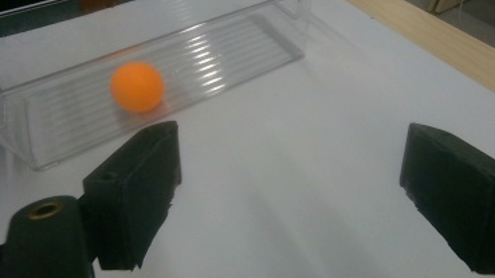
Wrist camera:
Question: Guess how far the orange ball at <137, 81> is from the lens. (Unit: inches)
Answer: Its depth is about 8.6 inches.

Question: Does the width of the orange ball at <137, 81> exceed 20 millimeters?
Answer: yes

